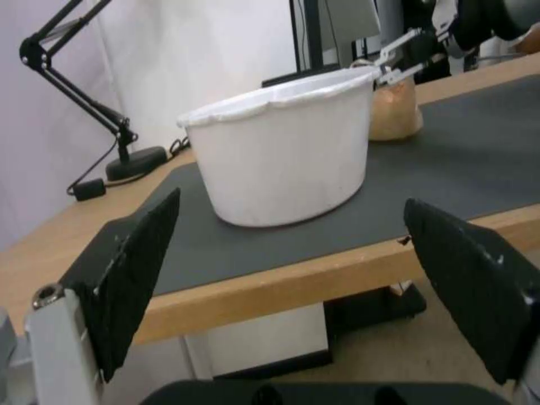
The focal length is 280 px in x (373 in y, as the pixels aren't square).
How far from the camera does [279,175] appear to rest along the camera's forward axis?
252 mm

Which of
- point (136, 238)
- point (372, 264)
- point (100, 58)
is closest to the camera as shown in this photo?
point (136, 238)

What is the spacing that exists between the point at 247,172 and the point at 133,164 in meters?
0.484

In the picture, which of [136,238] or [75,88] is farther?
[75,88]

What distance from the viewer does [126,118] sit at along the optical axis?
26.53 inches

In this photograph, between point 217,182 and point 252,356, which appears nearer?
point 217,182

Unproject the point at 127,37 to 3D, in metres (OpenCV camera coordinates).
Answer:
(-0.410, -0.356, 0.780)

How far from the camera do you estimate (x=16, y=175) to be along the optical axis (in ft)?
2.741

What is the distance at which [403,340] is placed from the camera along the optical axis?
1.082 meters

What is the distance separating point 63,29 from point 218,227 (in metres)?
0.597

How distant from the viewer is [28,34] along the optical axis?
2.433 ft

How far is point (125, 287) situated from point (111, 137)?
2.830 feet

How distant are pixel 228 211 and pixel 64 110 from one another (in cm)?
78.0

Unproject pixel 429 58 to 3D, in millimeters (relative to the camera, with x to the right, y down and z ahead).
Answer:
(201, -136, 342)

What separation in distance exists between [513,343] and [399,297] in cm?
125.3

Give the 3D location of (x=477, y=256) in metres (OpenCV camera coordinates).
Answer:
(0.062, 0.012, 0.081)

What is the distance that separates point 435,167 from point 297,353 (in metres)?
0.914

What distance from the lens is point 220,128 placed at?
0.796 feet

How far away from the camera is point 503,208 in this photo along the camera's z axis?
0.744 feet

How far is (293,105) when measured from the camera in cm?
22.7

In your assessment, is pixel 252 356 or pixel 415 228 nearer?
pixel 415 228

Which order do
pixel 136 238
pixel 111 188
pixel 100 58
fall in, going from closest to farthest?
pixel 136 238 < pixel 111 188 < pixel 100 58

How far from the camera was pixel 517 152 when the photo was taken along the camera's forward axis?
0.973 feet
